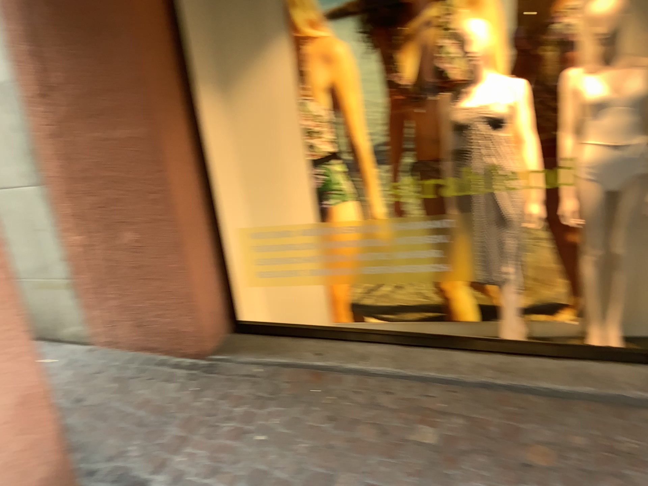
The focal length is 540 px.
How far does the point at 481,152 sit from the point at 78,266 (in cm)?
209

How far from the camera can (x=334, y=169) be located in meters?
3.23

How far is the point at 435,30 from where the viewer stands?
2832 millimetres

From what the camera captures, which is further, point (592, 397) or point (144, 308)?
point (144, 308)

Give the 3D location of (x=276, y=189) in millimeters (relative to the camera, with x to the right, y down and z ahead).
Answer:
(-269, -339, 3404)

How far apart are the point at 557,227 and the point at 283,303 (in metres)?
1.72

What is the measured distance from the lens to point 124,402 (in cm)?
242

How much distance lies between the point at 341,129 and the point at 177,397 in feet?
5.64

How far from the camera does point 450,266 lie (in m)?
2.77

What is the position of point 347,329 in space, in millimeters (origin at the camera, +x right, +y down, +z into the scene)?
(149, 449, 2811)

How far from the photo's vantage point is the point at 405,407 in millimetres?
2256

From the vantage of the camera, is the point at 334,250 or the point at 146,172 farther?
the point at 334,250

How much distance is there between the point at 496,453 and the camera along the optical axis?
1970 mm

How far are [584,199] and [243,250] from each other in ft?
5.69

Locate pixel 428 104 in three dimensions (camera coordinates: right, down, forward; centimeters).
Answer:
(59, -75, 288)

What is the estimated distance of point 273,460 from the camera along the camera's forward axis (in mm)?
2002

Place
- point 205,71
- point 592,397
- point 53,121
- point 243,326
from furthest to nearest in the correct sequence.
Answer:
point 205,71 → point 243,326 → point 53,121 → point 592,397

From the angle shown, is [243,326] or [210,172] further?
[210,172]

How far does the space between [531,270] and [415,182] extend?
2.76 feet

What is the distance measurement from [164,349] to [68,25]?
5.14 ft

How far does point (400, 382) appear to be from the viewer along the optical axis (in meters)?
2.43

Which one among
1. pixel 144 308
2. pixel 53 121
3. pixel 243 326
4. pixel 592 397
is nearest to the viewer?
pixel 592 397

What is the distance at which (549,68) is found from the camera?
107 inches
